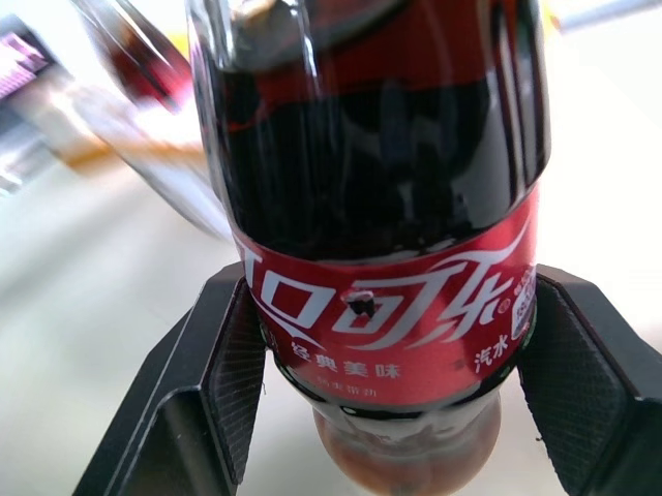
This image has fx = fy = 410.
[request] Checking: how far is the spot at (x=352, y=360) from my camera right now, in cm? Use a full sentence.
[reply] Relative to the camera, the spot at (x=352, y=360) sits at a depth of 6.1cm.
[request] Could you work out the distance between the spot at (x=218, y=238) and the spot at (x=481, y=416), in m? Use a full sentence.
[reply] Going straight from the spot at (x=218, y=238) to the spot at (x=481, y=416) covers 0.253m.
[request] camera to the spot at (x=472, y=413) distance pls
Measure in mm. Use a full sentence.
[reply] From the lens, the spot at (x=472, y=413) is about 70mm away.
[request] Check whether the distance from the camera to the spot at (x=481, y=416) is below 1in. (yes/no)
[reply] no
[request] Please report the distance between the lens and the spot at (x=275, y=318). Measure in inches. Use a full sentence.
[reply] The distance between the lens and the spot at (x=275, y=318) is 2.6in.
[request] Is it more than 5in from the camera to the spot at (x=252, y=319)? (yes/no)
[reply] no
